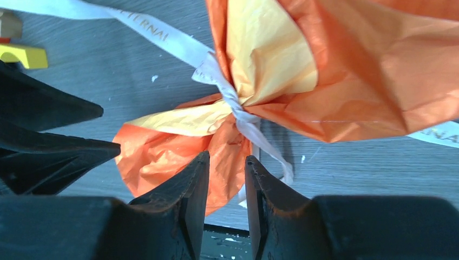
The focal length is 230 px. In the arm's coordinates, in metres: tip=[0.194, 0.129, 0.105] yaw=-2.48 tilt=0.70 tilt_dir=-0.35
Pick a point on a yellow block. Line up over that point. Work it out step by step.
Yellow block: pixel (14, 53)
Spot straight below the gripper: (248, 137)
Gap right in the image ≈ -0.342 m
Gap up in the image ≈ 0.065 m
Image right, in the arm's axes = (cos(yaw), sin(yaw)) = (cos(-2.48), sin(-2.48)) = (-0.789, -0.614)
Image up, in the arm's axes = (-sin(yaw), cos(yaw)) = (0.614, -0.789)
Move = gap right × image right + gap up × image up = -0.342 × (-0.789, -0.614) + 0.065 × (0.614, -0.789) = (0.310, 0.159) m
Target = tip + move = (0.194, 0.129) + (0.310, 0.159) = (0.504, 0.288) m
Length of the move = √(0.310² + 0.159²) = 0.348 m
Lined up before moving (within 0.02 m)? 0.348 ≥ 0.02, so no
